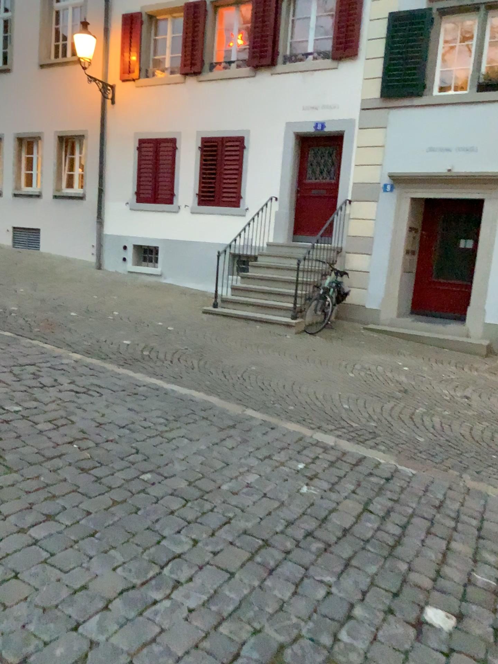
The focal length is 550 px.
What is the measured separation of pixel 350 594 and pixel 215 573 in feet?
1.86

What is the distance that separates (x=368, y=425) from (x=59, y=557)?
319cm

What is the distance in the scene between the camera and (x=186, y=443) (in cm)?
374

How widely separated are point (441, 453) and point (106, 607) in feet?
10.6

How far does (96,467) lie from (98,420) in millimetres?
803

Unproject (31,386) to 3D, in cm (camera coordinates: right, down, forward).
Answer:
(-172, 49, 437)

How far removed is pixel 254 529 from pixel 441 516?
1.25m

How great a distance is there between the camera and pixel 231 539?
2.58 metres

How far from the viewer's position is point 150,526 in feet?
8.47

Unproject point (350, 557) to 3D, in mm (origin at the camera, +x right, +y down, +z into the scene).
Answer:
(480, 1096, 2588)

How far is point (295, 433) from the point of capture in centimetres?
436

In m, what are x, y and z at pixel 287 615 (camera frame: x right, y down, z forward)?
(0.15, 1.10, 2.08)

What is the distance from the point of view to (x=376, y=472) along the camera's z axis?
382 cm

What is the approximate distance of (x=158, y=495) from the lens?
2.91 m

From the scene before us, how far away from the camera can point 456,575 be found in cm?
259

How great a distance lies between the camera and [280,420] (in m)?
4.62

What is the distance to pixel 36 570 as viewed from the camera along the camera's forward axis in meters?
2.12
